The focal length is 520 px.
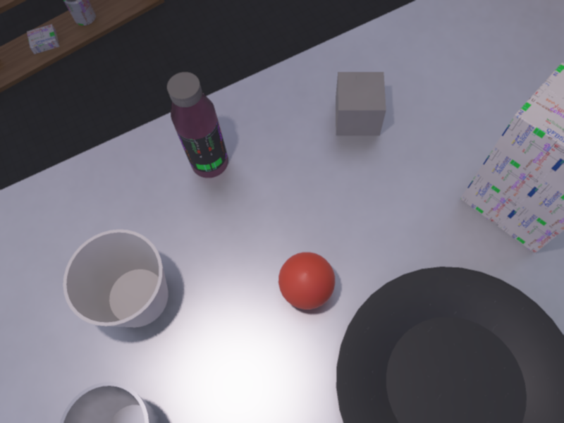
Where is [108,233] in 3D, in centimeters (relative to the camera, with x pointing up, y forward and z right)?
(-2.0, 48.9, -16.5)

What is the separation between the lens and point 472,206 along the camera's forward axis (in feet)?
1.854

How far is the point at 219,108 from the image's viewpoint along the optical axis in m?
0.634

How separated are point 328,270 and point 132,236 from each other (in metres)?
0.190

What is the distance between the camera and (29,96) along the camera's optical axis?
1.626 meters

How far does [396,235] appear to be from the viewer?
558 millimetres

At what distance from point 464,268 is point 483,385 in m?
0.112

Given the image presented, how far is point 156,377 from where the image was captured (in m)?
0.509

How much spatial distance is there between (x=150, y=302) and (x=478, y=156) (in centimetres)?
39.4

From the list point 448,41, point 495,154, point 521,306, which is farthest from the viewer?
point 448,41

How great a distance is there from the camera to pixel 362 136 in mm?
609

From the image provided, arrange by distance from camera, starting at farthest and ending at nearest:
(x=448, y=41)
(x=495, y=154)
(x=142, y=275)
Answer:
(x=448, y=41), (x=142, y=275), (x=495, y=154)

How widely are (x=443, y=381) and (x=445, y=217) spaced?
173mm

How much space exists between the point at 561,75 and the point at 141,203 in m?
0.436

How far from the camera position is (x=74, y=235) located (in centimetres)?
57.4

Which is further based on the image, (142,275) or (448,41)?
(448,41)

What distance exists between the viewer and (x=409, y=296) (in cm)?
51.9

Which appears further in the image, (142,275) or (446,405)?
(142,275)

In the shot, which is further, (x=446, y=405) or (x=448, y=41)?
(x=448, y=41)

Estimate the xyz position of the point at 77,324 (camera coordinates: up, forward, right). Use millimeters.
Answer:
(-117, 534, -212)

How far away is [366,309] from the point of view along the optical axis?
1.680ft

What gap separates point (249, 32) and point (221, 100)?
3.767 ft

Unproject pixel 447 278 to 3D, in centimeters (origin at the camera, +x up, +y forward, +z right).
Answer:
(-6.7, 52.2, 16.7)
